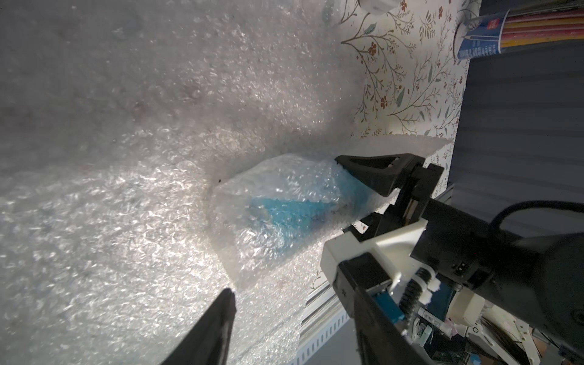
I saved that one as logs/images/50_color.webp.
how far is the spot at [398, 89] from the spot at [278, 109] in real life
239 millimeters

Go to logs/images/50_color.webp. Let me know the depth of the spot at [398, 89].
334 millimeters

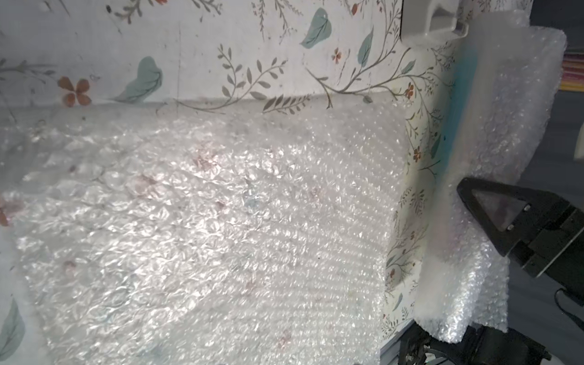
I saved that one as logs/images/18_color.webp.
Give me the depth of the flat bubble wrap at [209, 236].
190 millimeters

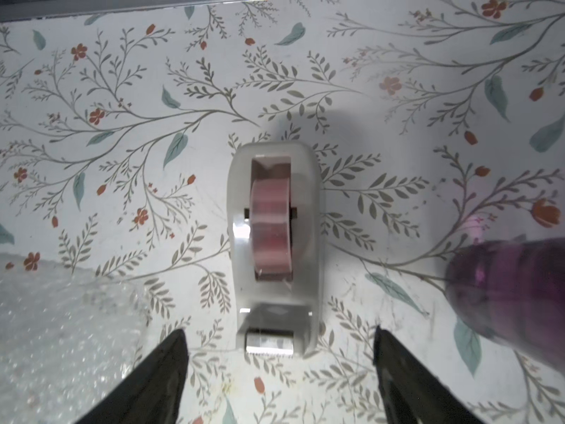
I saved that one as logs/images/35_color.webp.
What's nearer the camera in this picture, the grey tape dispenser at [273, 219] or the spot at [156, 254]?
the grey tape dispenser at [273, 219]

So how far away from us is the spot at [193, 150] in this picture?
200 millimeters

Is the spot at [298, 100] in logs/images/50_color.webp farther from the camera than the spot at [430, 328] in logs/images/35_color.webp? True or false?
true

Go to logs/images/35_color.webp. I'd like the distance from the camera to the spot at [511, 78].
168 millimeters

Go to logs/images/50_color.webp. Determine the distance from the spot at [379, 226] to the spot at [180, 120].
185 millimeters

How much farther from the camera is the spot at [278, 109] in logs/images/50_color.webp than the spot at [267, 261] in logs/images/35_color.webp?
78 millimeters

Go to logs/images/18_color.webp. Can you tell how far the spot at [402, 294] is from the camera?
428 millimeters

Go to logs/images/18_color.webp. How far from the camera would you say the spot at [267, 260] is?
230 millimeters

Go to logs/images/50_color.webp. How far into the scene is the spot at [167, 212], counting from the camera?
165 millimeters

